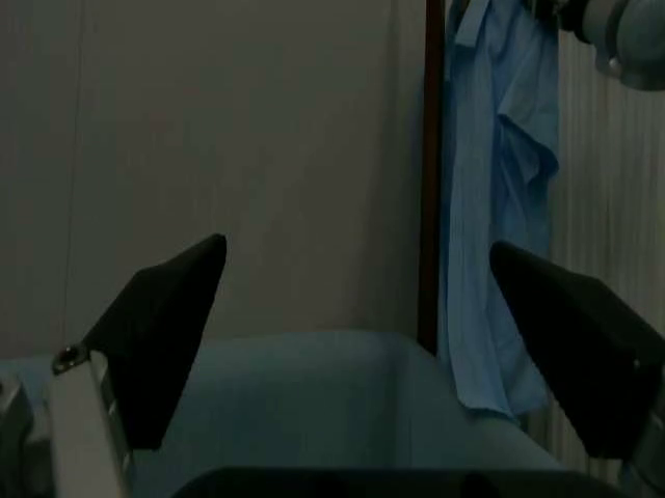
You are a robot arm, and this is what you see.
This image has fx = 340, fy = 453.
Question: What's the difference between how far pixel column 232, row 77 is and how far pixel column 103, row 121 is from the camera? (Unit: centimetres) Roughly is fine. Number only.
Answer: 12

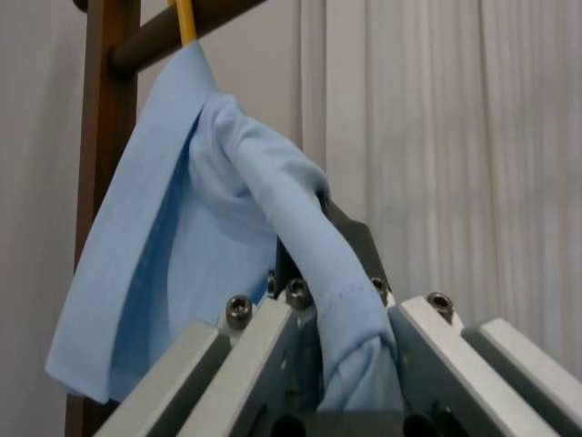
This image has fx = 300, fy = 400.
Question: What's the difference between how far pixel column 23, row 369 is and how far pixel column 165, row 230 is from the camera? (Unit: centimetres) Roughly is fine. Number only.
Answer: 13

